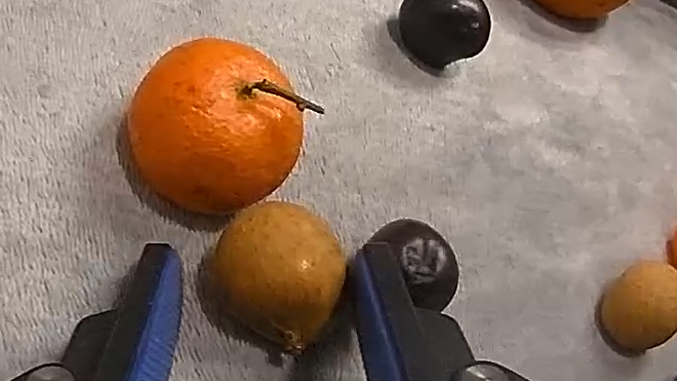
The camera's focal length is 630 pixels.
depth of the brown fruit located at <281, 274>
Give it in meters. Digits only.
0.112
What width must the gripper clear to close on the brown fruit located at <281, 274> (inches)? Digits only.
1.0
